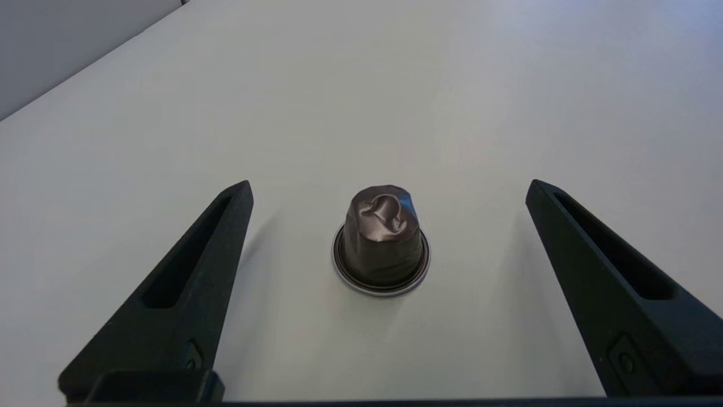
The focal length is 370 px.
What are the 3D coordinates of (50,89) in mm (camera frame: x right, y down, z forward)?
(-178, -67, 203)

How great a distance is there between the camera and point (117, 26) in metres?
0.220

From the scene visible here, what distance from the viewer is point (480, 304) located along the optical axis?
13.0 centimetres

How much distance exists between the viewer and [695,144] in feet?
0.570

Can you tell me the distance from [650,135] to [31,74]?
319mm

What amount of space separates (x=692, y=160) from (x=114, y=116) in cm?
28.8

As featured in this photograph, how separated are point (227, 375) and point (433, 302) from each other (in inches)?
2.90

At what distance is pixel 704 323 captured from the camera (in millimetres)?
68

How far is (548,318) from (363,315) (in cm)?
6.5

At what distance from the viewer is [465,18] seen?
24.5cm

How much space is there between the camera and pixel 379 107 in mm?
192

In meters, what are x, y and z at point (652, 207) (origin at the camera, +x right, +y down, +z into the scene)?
(0.122, -0.001, 0.154)

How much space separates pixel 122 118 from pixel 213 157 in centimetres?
6.2

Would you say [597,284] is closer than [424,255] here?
Yes

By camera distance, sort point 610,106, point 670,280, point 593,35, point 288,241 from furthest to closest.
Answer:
1. point 593,35
2. point 610,106
3. point 288,241
4. point 670,280

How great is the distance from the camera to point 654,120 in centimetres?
18.4

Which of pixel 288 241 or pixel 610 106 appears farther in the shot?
pixel 610 106

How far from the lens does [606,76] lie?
0.205m

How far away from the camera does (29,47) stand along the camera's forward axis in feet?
0.610

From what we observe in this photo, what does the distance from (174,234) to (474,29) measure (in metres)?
0.214

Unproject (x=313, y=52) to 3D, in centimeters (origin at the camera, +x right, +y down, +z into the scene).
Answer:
(-3.3, -9.6, 22.3)

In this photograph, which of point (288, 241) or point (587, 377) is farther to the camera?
point (288, 241)

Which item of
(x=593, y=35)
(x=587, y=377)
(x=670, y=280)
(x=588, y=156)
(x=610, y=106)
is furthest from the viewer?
(x=593, y=35)
